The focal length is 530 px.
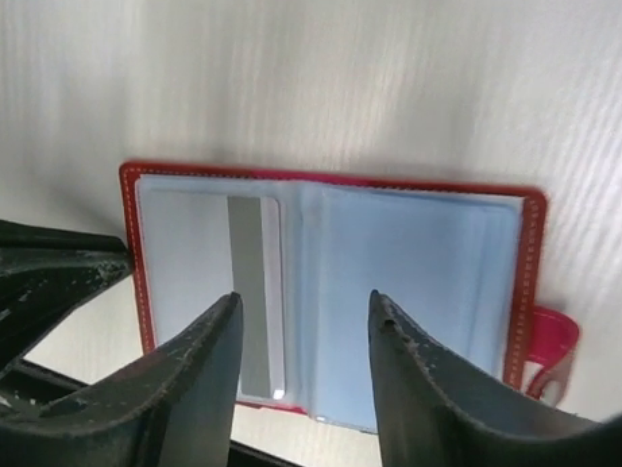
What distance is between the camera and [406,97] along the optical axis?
0.559ft

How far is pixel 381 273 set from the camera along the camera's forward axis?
19.2cm

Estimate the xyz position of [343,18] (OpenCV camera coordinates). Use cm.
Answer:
(1.0, -6.9, 16.9)

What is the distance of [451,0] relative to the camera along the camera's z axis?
15.7 centimetres

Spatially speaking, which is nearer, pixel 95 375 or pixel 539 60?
pixel 539 60

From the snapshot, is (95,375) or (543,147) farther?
(95,375)

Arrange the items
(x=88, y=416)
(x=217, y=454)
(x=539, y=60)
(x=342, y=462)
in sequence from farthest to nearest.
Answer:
(x=342, y=462) > (x=539, y=60) > (x=217, y=454) > (x=88, y=416)

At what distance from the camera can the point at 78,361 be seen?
0.847ft

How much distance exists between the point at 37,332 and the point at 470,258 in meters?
0.164

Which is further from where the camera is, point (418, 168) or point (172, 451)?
point (418, 168)

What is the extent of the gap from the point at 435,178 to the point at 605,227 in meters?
0.055

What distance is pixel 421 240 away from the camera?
0.601 feet

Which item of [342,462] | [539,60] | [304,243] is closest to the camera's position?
[539,60]

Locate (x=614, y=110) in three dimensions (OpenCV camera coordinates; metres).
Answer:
(0.089, -0.036, 0.153)

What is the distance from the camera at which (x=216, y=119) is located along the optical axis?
19.4 cm

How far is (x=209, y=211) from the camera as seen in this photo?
20.7 centimetres

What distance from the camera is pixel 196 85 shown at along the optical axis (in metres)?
0.192

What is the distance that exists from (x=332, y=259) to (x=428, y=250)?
0.117ft

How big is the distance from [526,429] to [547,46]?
12.9cm

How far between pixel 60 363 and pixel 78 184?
0.098m

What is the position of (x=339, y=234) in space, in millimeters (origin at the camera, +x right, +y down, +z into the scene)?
(10, 0, 192)

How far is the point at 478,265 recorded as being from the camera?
0.180 m

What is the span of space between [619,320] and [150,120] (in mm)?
181
